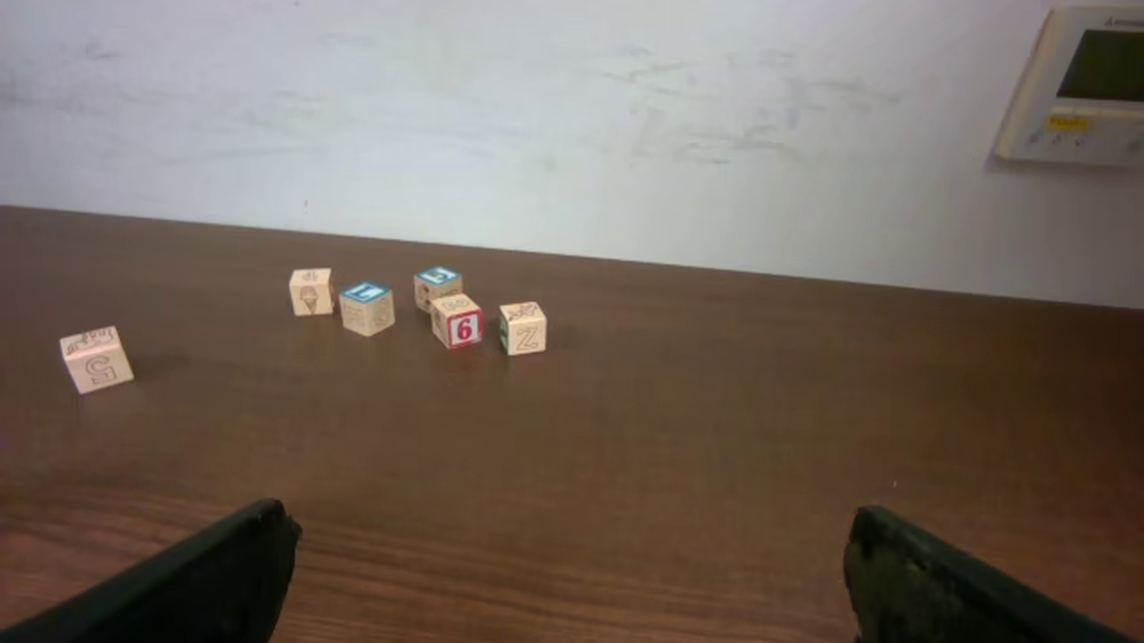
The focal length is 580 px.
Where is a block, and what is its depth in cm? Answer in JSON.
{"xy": [93, 349], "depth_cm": 37.8}
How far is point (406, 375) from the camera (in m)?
0.42
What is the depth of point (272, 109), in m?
0.59
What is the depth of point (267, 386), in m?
0.40
